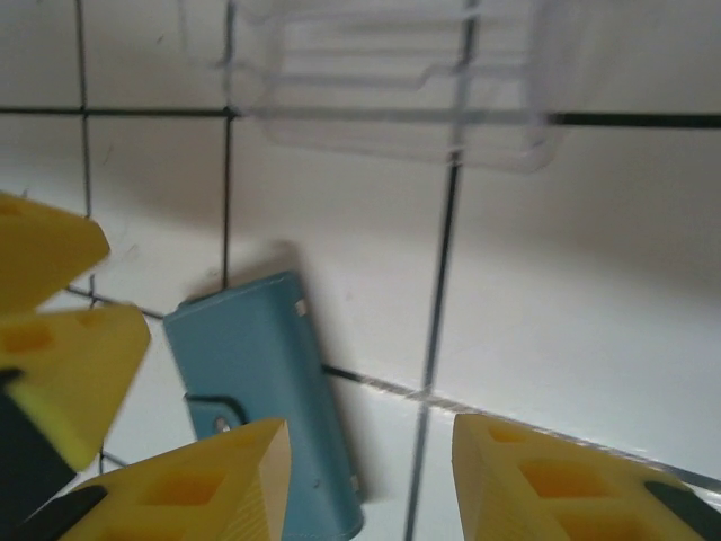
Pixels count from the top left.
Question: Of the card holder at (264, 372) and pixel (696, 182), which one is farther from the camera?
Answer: card holder at (264, 372)

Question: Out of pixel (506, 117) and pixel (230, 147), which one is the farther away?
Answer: pixel (230, 147)

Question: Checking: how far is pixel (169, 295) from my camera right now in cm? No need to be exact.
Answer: 22

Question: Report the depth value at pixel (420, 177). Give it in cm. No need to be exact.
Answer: 15

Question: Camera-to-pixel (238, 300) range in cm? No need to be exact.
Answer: 17

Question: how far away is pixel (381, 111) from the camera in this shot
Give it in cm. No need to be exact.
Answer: 15

